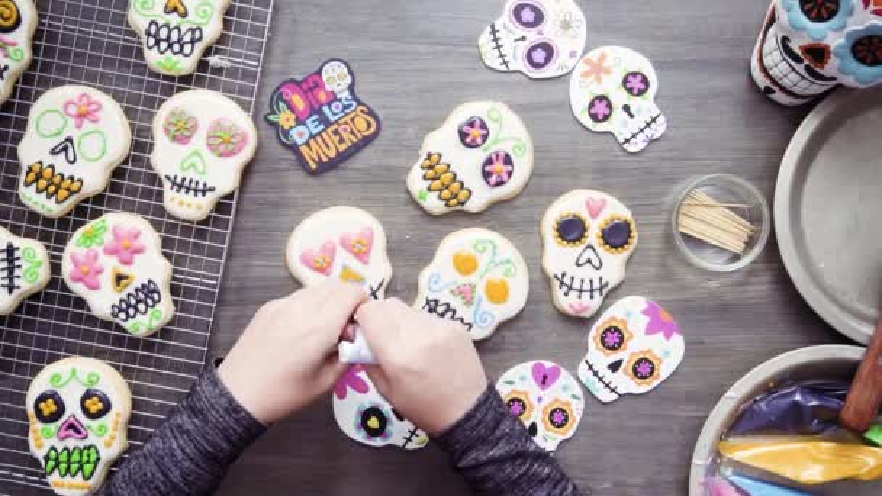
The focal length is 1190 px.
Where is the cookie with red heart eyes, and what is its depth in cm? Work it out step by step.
Location: (341, 250)
Edges: (290, 238), (390, 264)
Apparent size = √((390 − 290)² + (264 − 238)²) = 103 px
Actual size ≈ 7.2 cm
Depth = focal length × actual size ÷ apparent size = 1190 × 7.2 ÷ 103 = 83.2 cm
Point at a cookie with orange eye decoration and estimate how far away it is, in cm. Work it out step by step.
Location: (475, 282)
Edges: (417, 295), (527, 270)
Apparent size = √((527 − 417)² + (295 − 270)²) = 113 px
Actual size ≈ 7.9 cm
Depth = focal length × actual size ÷ apparent size = 1190 × 7.9 ÷ 113 = 83.2 cm
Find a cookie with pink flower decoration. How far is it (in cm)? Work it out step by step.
Location: (70, 148)
Edges: (35, 211), (100, 92)
Apparent size = √((100 − 35)² + (211 − 92)²) = 136 px
Actual size ≈ 9.3 cm
Depth = focal length × actual size ÷ apparent size = 1190 × 9.3 ÷ 136 = 81.4 cm
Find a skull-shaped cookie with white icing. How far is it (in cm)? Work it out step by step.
Location: (200, 151)
Edges: (187, 219), (212, 92)
Apparent size = √((212 − 187)² + (219 − 92)²) = 129 px
Actual size ≈ 9.0 cm
Depth = focal length × actual size ÷ apparent size = 1190 × 9.0 ÷ 129 = 83.0 cm
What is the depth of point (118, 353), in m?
0.833
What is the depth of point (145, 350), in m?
0.833
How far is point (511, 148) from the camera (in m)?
0.840
